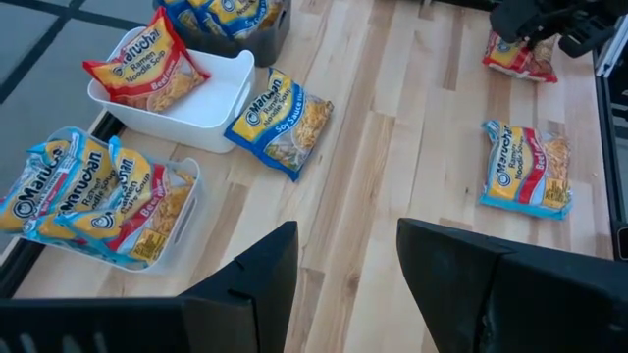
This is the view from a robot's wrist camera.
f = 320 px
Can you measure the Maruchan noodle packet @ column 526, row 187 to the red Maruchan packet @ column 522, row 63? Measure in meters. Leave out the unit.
0.224

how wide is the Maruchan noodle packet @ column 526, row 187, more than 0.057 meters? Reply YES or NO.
YES.

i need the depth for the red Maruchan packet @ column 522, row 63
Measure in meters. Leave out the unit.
0.509

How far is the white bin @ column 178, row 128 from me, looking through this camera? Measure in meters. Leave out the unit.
0.424

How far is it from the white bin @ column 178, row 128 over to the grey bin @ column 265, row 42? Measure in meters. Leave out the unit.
0.195

